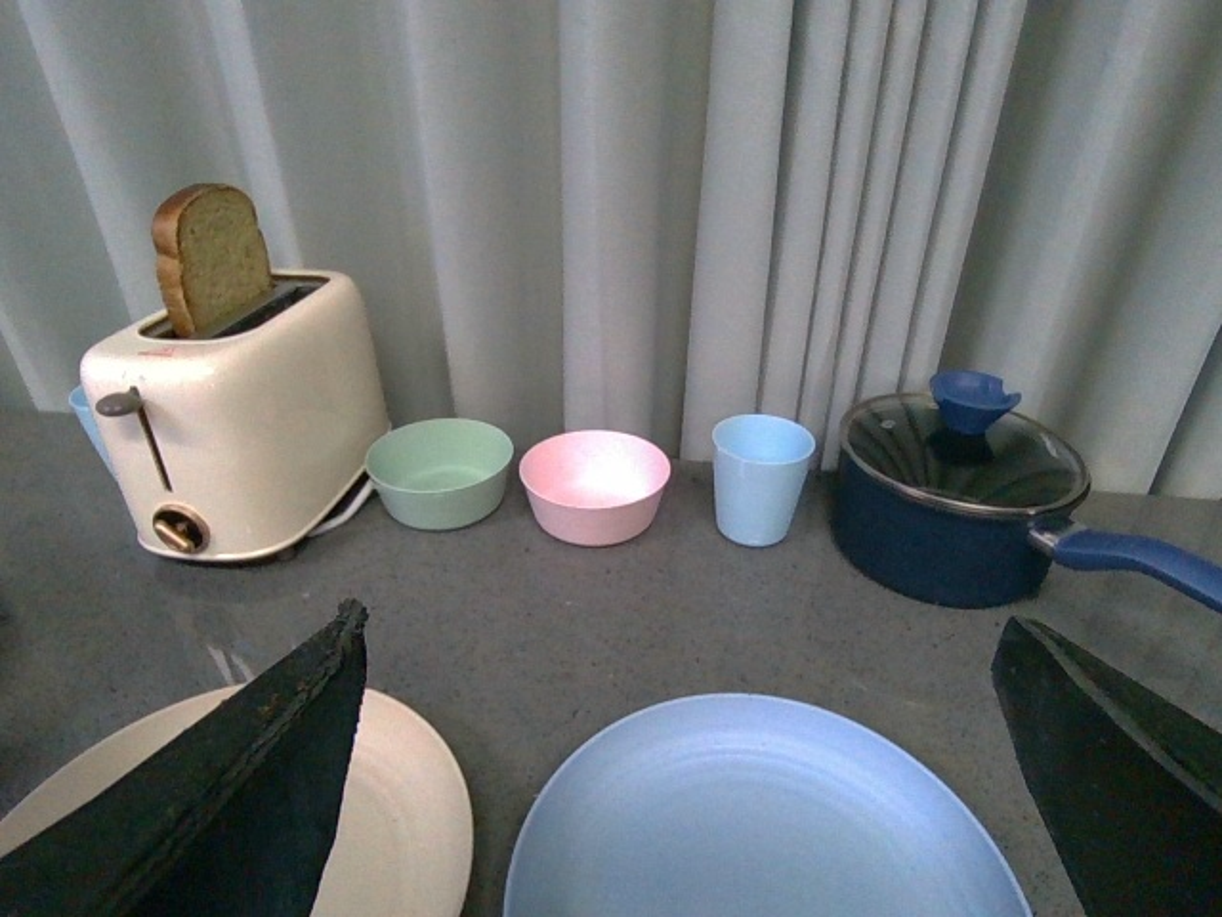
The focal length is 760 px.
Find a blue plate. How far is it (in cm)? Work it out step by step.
Position in the image: (766, 810)
Edges: (533, 805), (965, 805)
Apparent size = 965 - 533 = 432 px
Real size ≈ 20.6 cm
Distance from the camera = focal length × real size / apparent size = 760 × 20.6 / 432 = 36.2 cm
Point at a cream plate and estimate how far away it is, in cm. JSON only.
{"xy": [411, 810], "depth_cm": 36.6}
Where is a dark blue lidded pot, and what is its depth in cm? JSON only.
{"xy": [967, 488], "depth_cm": 49.6}
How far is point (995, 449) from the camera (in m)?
0.540
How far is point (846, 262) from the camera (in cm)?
56.7
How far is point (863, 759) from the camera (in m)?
0.393
